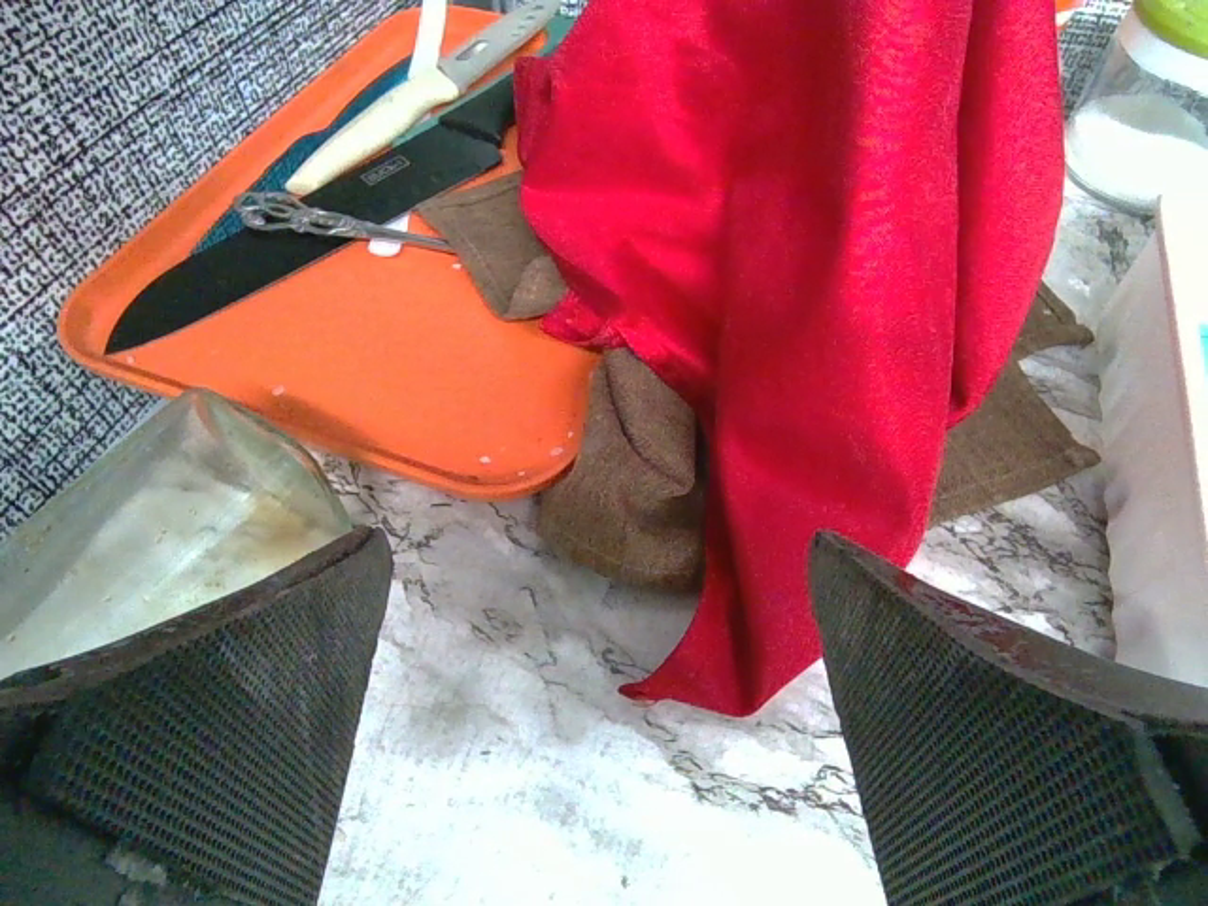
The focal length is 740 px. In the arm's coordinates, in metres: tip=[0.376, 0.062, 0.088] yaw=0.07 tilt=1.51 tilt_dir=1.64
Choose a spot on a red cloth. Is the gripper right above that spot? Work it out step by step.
Red cloth: at (795, 199)
Going straight down, the gripper lands at: (575, 685)
Offset right in the picture ≈ 0.058 m
Offset up in the picture ≈ 0.099 m
Picture right, in the arm's axes = (cos(yaw), sin(yaw)) = (cos(0.07), sin(0.07)) = (0.998, 0.070)
Picture up, in the arm's axes = (-sin(yaw), cos(yaw)) = (-0.070, 0.998)
Move = offset right * picture right + offset up * picture up = 0.058 * (0.998, 0.070) + 0.099 * (-0.070, 0.998) = (0.051, 0.103) m
New position = tip + move = (0.376, 0.062) + (0.051, 0.103) = (0.427, 0.165) m
Length of the move = sqrt(0.051^2 + 0.103^2) = 0.115 m
Lined up (within 0.02 m)? 0.115 >= 0.02, so no
